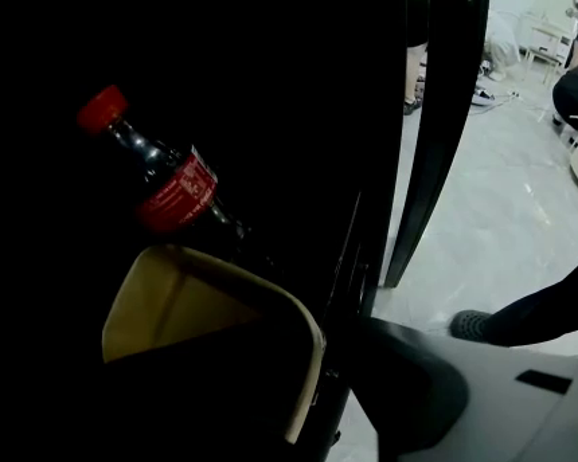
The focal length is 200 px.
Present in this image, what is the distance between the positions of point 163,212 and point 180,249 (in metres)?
0.033

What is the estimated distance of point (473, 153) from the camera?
2.939 ft

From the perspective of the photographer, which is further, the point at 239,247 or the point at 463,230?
the point at 463,230

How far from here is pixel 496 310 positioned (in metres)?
0.541

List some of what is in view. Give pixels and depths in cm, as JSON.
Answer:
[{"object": "yellow open-topped container", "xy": [188, 301], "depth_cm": 15.1}, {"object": "cola bottle", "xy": [161, 183], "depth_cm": 10.9}]

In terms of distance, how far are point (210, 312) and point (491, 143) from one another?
5.570 feet

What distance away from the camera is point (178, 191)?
116 mm

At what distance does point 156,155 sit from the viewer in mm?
105

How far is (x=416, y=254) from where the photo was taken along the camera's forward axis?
2.538 ft

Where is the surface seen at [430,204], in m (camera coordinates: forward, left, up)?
(0.281, -0.231, 0.041)

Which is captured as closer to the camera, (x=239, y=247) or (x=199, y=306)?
(x=199, y=306)

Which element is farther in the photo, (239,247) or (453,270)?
(453,270)

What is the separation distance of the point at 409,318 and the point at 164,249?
0.830 metres

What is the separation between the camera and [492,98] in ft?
3.340

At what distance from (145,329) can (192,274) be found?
7.6 centimetres

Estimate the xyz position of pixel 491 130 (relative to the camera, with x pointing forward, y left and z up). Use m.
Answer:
(0.920, -1.428, 0.707)

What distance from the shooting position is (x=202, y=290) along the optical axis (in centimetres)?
14.7

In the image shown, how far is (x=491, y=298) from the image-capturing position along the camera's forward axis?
0.571 m
